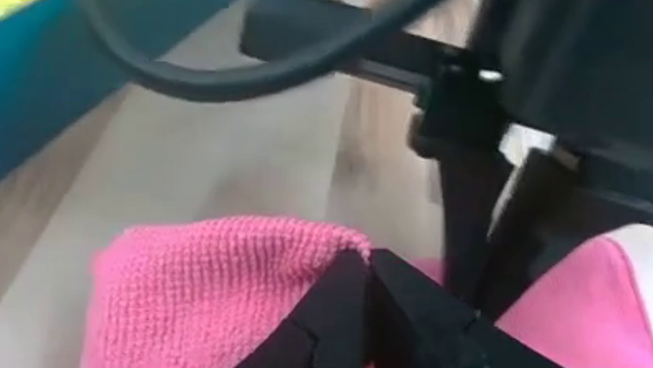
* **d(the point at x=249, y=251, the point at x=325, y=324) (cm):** 5.8
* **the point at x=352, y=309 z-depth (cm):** 7.8
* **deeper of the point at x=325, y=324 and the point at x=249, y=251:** point at x=249, y=251
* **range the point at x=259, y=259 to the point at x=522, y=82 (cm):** 7.1
